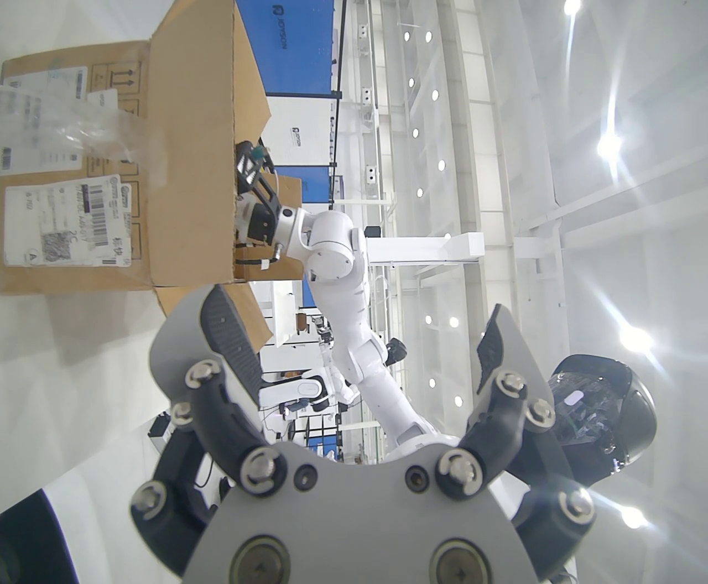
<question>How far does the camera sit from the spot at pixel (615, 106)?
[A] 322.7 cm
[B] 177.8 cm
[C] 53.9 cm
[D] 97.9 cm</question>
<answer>[A]</answer>
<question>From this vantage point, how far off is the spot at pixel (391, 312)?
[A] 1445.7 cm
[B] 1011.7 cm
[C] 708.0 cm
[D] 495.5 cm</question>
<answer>[C]</answer>
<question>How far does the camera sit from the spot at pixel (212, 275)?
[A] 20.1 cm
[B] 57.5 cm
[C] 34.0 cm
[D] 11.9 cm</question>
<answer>[A]</answer>
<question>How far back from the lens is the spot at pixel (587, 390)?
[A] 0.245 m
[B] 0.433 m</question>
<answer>[B]</answer>
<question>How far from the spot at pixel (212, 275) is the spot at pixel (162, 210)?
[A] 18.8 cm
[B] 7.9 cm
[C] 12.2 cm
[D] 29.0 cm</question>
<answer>[B]</answer>
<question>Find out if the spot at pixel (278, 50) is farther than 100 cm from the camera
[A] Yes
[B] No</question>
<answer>[A]</answer>
